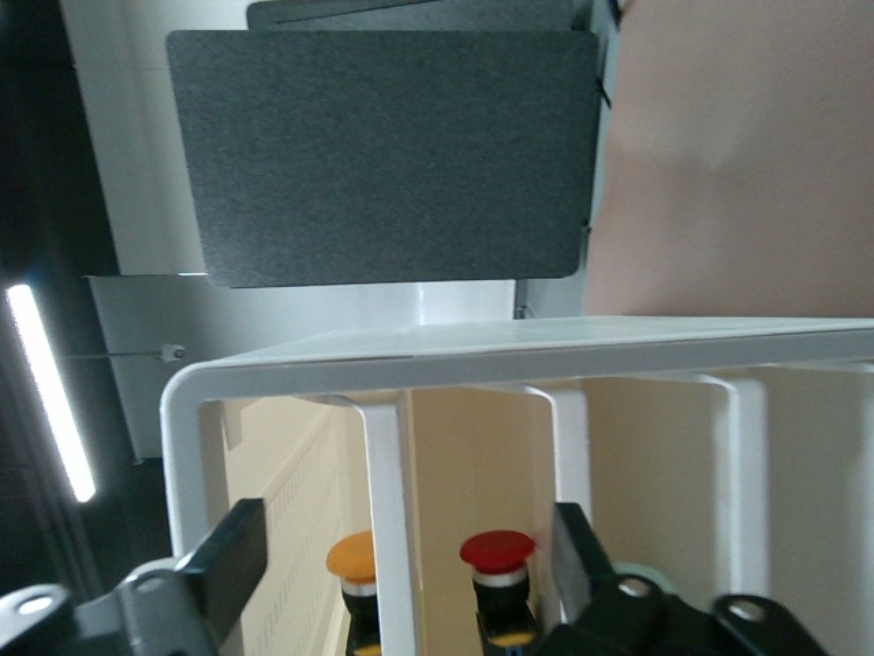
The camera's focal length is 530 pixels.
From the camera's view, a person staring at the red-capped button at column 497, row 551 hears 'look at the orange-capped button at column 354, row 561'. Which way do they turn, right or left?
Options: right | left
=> left
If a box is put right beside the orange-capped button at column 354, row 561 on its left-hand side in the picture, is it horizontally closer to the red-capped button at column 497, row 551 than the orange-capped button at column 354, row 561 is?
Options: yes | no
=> no
